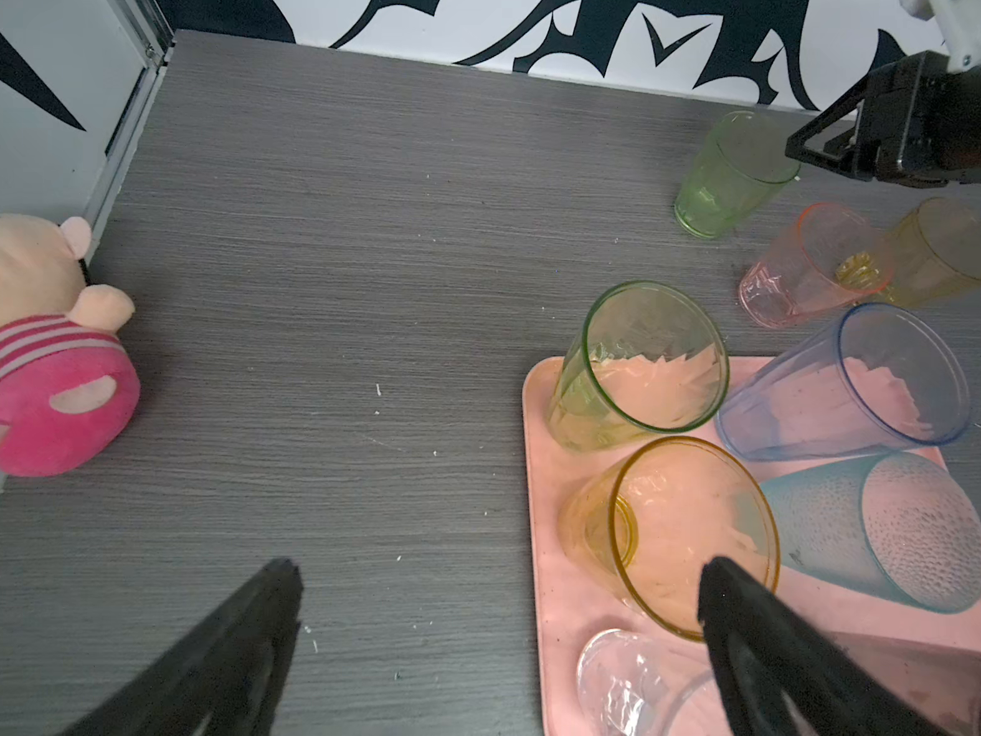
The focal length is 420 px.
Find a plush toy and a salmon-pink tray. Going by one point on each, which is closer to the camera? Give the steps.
Plush toy: at (55, 373), depth ≈ 24.8 cm
Salmon-pink tray: at (578, 609), depth ≈ 29.9 cm
Depths: 24.8 < 29.9
Answer: plush toy
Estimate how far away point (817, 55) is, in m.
0.54
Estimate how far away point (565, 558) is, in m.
0.31
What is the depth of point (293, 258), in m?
0.38
